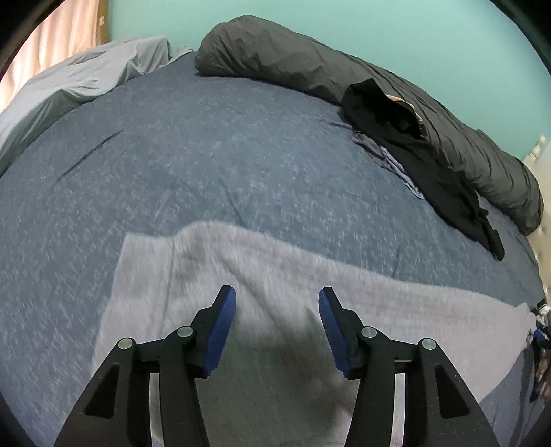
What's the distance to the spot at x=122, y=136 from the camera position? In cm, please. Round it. Somewhere near 30 cm.
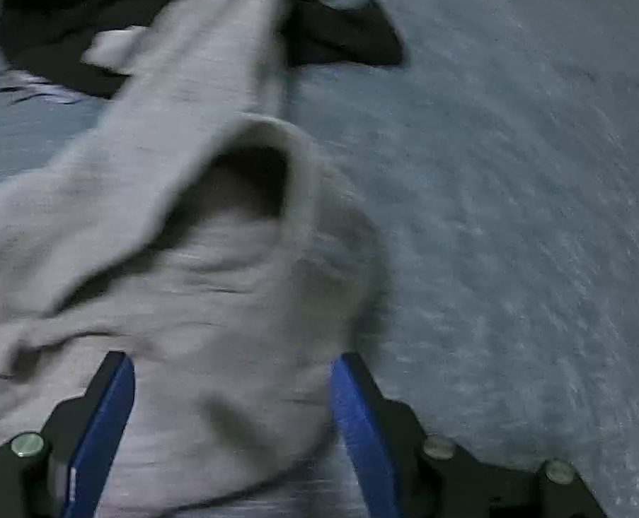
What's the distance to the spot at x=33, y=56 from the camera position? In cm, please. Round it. Somewhere near 47 cm.
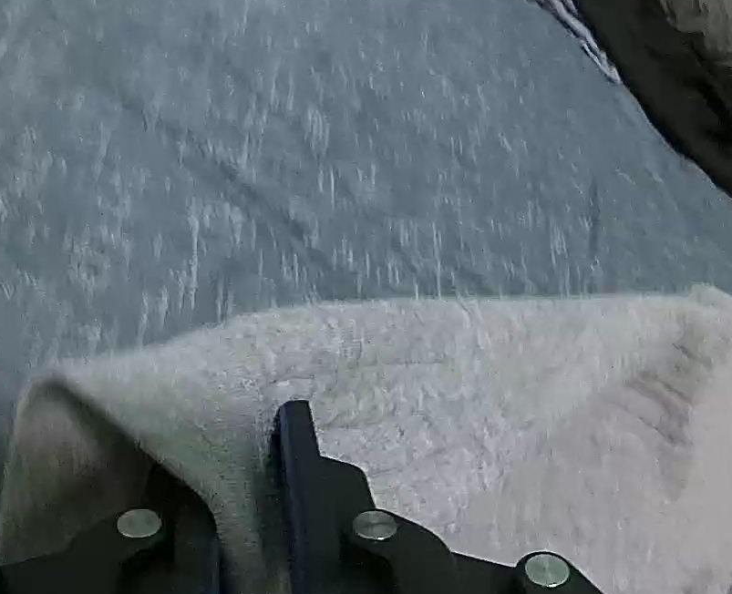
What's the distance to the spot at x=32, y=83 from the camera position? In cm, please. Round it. Somewhere near 17 cm.
